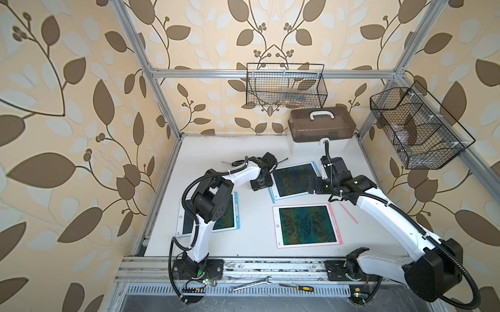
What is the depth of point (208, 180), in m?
0.557
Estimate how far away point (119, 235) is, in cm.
76.8
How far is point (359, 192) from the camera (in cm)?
53.4
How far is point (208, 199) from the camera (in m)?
0.549
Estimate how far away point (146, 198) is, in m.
0.949
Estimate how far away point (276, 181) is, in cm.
101.4
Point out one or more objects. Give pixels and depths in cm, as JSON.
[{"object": "pink writing tablet", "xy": [316, 226], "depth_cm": 86.7}]
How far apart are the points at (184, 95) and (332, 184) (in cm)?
88.5
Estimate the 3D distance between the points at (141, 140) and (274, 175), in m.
0.678
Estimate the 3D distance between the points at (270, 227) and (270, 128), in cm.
62.0
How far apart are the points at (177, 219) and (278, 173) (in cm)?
54.8
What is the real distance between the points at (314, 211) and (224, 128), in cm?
72.8
